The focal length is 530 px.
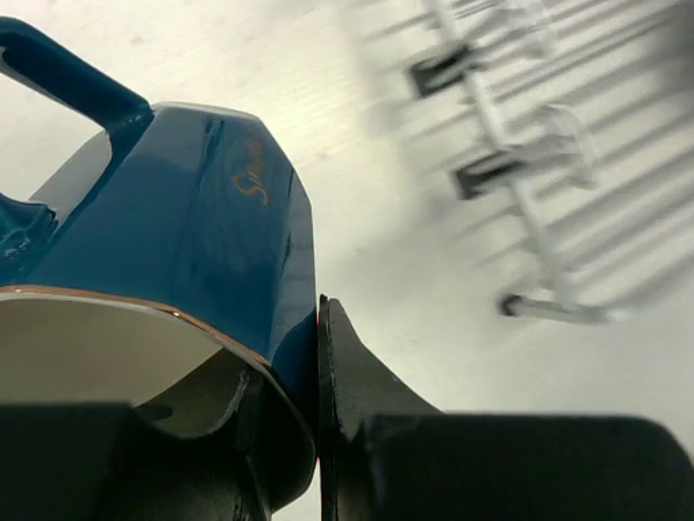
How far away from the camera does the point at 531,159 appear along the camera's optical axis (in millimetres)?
268

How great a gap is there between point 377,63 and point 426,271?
0.458ft

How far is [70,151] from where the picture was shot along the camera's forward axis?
293 mm

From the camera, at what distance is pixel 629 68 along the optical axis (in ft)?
1.289

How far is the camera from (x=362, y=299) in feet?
1.119

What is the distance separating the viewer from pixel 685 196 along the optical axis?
40.9cm

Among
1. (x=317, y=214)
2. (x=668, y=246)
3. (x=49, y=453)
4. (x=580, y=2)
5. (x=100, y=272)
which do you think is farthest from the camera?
(x=668, y=246)

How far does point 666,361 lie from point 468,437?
441mm

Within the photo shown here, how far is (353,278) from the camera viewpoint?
0.339m

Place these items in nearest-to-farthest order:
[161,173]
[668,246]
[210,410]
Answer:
[210,410], [161,173], [668,246]

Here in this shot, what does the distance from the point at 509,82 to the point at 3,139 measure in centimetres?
32.0

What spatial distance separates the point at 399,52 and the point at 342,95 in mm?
50

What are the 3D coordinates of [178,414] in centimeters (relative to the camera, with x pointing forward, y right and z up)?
(7.3, -2.3, -2.1)

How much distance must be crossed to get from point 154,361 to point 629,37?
0.412m

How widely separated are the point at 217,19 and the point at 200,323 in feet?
0.895

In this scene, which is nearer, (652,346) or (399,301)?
(399,301)

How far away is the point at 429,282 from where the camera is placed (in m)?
0.353

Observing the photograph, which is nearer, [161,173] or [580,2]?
[161,173]

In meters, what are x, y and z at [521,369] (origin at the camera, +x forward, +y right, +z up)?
(0.373, 0.121, -0.075)

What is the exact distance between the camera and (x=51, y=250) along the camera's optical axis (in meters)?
0.098

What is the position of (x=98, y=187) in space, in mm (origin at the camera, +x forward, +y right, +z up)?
(114, -55, 16)

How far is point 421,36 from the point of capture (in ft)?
1.146

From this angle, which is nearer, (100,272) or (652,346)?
(100,272)
